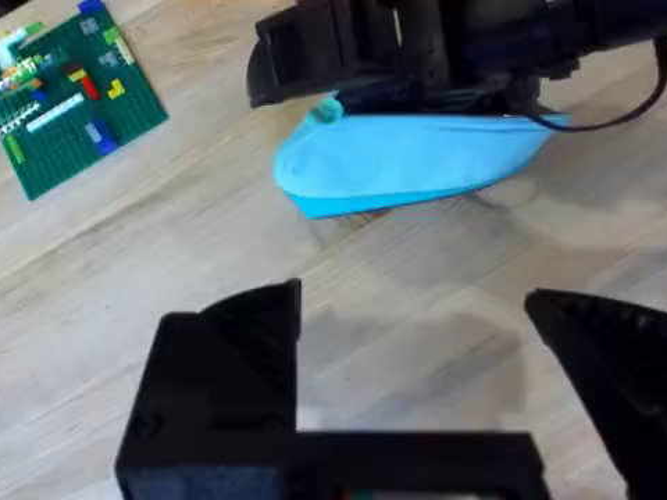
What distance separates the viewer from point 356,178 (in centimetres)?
41.9

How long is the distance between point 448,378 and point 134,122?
1.249 feet

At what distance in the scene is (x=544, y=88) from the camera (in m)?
0.478

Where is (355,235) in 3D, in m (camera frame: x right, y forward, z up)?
(0.019, 0.461, 0.013)

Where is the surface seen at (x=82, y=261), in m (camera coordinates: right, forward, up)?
(-0.240, 0.471, -0.011)

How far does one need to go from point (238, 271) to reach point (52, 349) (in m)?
0.189

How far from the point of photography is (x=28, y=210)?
19.11 inches

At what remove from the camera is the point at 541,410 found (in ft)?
1.390

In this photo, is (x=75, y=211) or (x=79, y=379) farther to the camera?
(x=75, y=211)

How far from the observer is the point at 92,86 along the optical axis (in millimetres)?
495

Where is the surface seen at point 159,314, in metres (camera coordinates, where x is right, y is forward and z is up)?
(-0.161, 0.457, -0.060)

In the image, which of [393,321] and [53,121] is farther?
[53,121]

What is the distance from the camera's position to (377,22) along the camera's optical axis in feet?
0.775

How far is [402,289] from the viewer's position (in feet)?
1.473

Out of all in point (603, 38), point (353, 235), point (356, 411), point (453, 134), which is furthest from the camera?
point (353, 235)

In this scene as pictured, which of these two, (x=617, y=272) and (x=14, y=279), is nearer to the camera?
(x=617, y=272)

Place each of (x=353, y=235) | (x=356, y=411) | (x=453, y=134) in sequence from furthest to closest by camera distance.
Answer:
1. (x=353, y=235)
2. (x=356, y=411)
3. (x=453, y=134)

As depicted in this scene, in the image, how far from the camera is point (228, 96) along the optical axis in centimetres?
49.6

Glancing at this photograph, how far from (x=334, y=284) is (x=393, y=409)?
118 millimetres

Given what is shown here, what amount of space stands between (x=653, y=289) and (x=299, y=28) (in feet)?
1.215

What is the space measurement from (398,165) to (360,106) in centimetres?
5.8

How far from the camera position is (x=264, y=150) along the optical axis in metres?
0.483

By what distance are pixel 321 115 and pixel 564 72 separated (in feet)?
0.544
